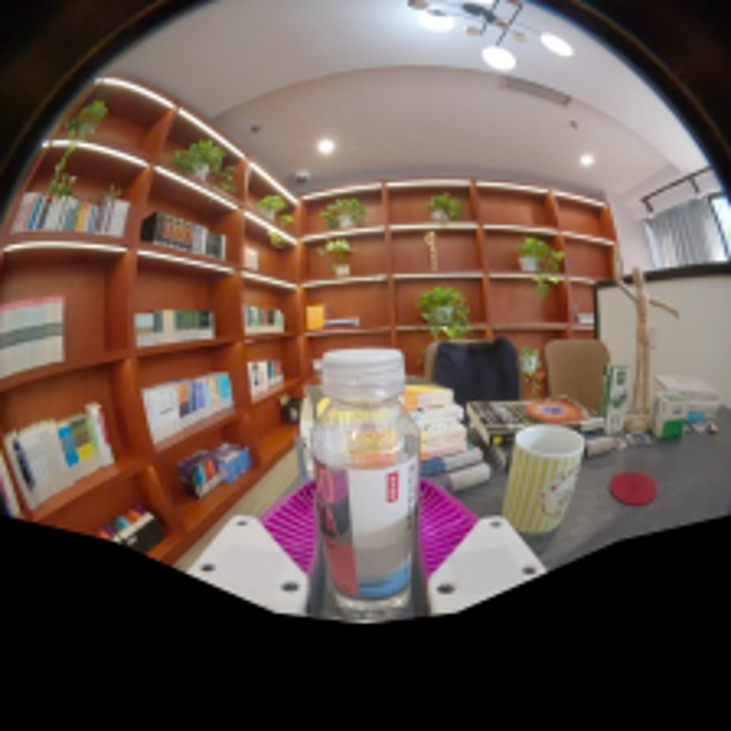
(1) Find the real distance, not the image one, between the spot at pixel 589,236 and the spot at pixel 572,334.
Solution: 101.9 cm
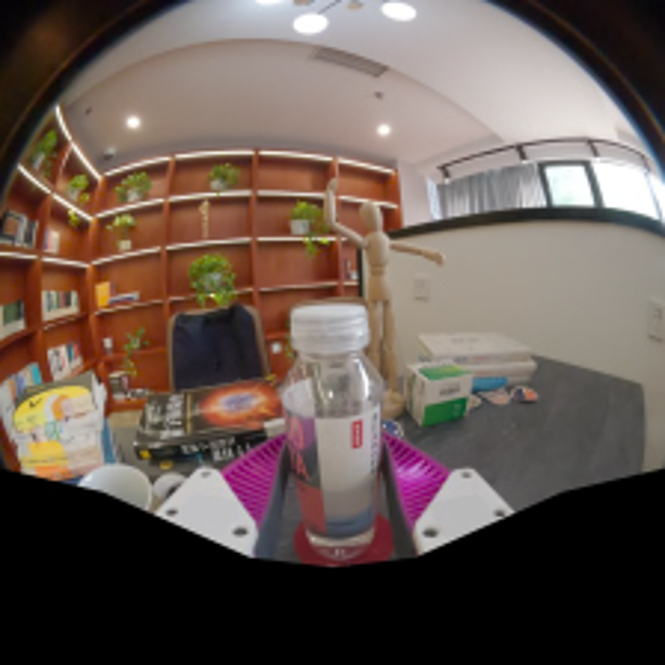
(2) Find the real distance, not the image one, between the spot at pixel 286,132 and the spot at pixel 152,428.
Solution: 253.3 cm
